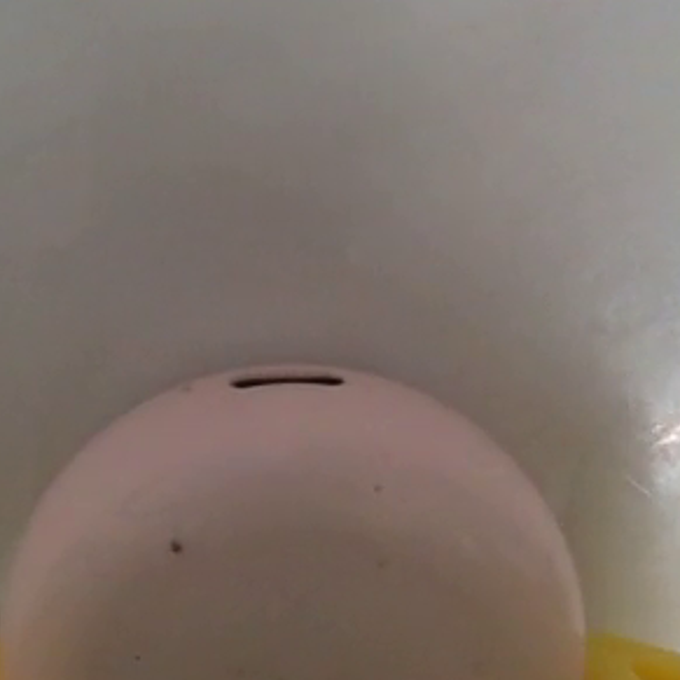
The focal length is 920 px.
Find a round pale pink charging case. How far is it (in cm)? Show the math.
Pixel: (295, 618)
Endpoints: (1, 634), (580, 634)
Size in the image = 580 - 1 = 579 px
Physical size ≈ 4.6 cm
Depth = focal length · physical size / size in the image = 920 · 4.6 / 579 = 7.3 cm
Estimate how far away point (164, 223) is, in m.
0.078
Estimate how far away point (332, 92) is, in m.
0.075
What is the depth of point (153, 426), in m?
0.071
